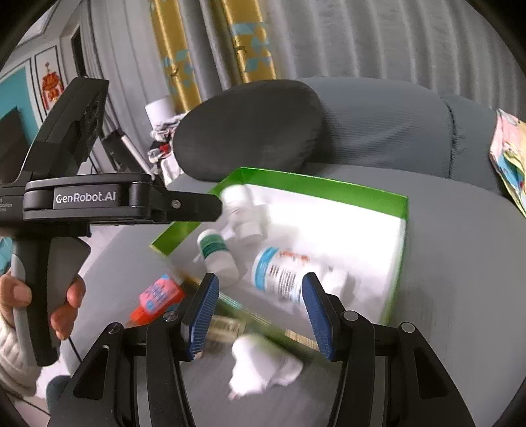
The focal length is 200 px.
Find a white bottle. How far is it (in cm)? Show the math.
Pixel: (220, 263)
Opposite edges: (205, 264), (229, 251)
Size in the image = √((229 - 205)² + (264 - 251)²) = 27 px
True size ≈ 3.4 cm
Depth = focal length × true size / size in the image = 200 × 3.4 / 27 = 25.2 cm
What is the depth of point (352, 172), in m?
0.399
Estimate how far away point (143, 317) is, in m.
0.199
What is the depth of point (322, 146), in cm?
46.5
